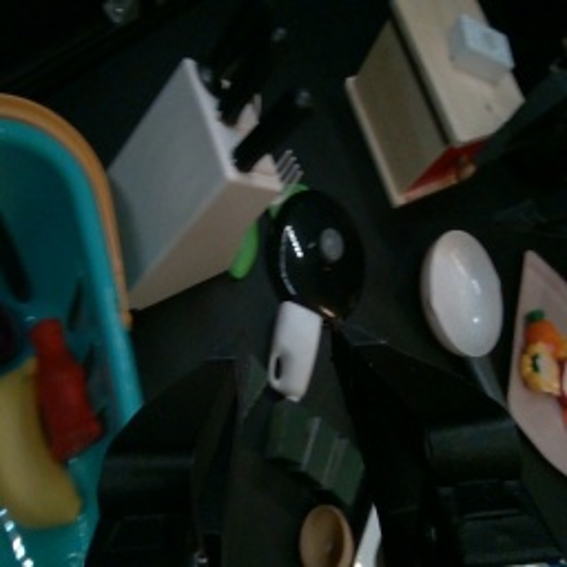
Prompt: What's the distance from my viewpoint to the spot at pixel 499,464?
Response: Around 7 cm.

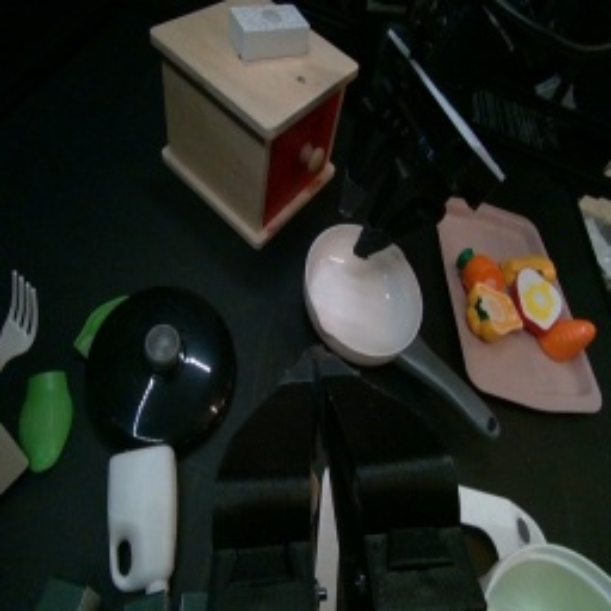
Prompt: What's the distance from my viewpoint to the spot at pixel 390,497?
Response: Around 7 cm.

